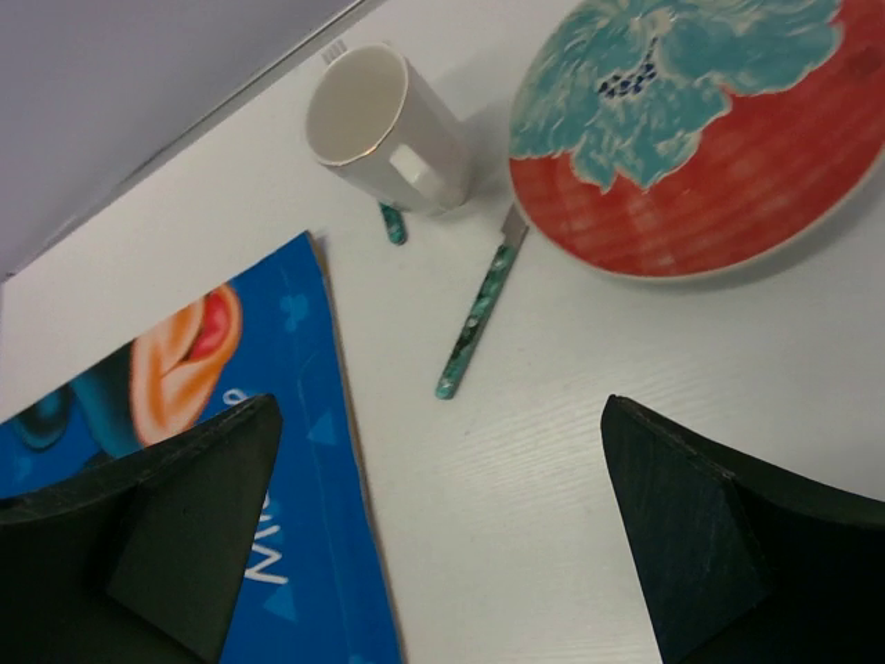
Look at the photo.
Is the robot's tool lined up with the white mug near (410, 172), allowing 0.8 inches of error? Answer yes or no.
No.
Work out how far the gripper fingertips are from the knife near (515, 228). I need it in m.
0.253 metres.
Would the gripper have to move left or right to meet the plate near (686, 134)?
Right.
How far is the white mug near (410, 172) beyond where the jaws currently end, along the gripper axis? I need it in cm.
19.0 centimetres.
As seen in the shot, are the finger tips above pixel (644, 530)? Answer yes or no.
Yes.
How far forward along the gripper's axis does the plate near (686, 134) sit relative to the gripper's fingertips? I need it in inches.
8.6 inches.
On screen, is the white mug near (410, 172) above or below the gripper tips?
Above.
